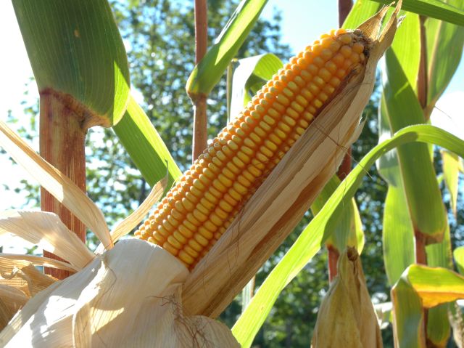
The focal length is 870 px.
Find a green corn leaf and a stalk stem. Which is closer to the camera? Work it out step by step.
Green corn leaf: pixel (413, 154), depth ≈ 77.4 cm
Stalk stem: pixel (64, 159), depth ≈ 56.4 cm
Comparison: 56.4 < 77.4
Closer to the camera: stalk stem
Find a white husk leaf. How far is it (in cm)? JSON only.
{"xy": [287, 189], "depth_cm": 53.1}
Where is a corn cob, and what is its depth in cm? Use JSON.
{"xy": [251, 147], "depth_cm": 53.7}
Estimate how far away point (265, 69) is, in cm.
76.4
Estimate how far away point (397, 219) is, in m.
0.911
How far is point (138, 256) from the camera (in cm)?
50.8
